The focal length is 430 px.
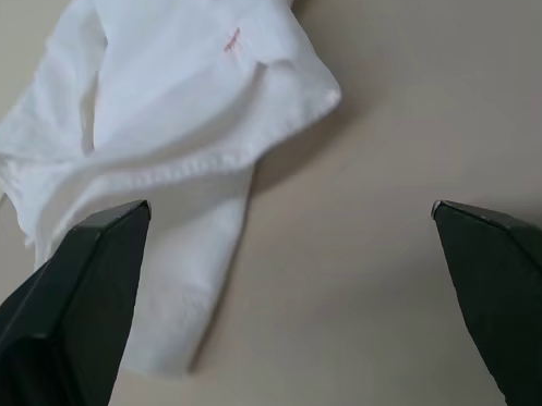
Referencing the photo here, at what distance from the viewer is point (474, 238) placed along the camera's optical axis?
0.088m

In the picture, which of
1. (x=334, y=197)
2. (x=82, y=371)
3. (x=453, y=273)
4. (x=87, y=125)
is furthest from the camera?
(x=87, y=125)

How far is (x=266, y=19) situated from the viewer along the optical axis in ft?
0.487

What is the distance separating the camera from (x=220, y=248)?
152 mm

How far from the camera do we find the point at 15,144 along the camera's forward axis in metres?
0.246

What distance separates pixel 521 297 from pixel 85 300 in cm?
7.0

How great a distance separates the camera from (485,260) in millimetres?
84

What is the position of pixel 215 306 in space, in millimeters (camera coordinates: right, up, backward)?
(-20, -36, -152)

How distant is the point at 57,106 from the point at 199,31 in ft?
0.395

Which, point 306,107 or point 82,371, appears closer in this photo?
point 82,371

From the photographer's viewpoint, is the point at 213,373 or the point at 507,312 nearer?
the point at 507,312

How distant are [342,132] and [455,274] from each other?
0.060 metres

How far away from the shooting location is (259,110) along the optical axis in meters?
0.147

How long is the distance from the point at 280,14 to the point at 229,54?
25mm

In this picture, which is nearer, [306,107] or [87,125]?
[306,107]

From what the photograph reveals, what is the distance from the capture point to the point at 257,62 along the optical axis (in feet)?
0.488

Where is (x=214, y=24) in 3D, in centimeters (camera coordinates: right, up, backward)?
(-2.2, 7.0, -16.6)

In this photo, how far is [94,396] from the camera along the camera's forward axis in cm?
6.8

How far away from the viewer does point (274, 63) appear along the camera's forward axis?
144mm

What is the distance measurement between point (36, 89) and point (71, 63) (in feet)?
0.085

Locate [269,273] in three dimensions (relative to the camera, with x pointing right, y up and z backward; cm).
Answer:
(0.0, -2.3, -14.1)

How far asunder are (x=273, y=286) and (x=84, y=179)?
76mm

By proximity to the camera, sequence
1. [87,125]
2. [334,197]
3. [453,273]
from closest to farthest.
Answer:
[453,273], [334,197], [87,125]
